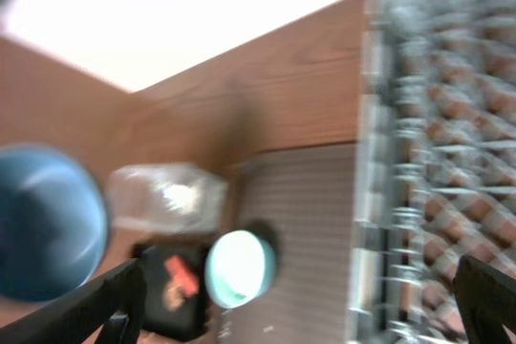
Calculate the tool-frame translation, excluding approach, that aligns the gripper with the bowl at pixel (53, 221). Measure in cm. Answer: It's 32.2 cm to the left and 15.2 cm down.
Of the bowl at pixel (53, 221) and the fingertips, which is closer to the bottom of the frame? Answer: The fingertips are closer to the bottom edge than the bowl at pixel (53, 221).
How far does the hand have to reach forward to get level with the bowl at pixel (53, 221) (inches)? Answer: About 10.2 in along the axis.
